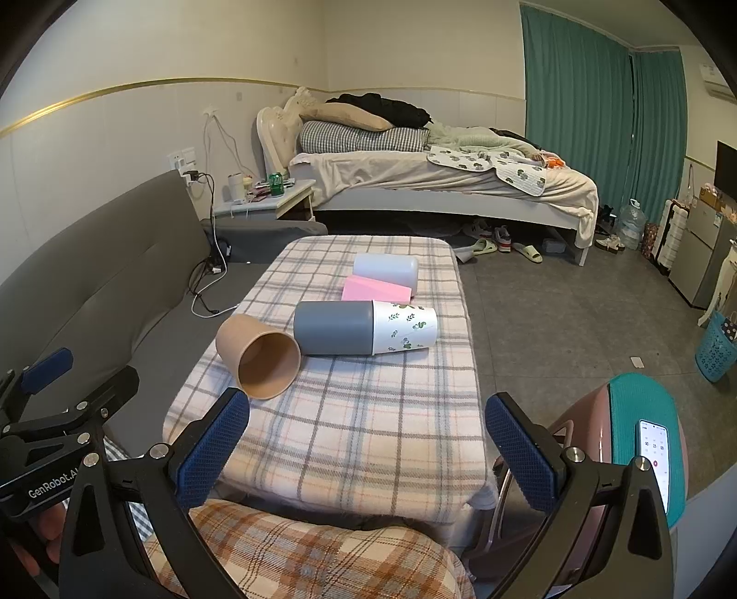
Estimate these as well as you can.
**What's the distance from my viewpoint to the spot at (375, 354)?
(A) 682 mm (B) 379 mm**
B

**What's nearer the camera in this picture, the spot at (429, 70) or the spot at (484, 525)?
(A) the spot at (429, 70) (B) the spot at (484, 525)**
B

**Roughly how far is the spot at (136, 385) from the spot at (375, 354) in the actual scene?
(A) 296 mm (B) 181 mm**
A

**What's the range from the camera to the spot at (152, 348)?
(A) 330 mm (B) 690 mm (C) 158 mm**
B

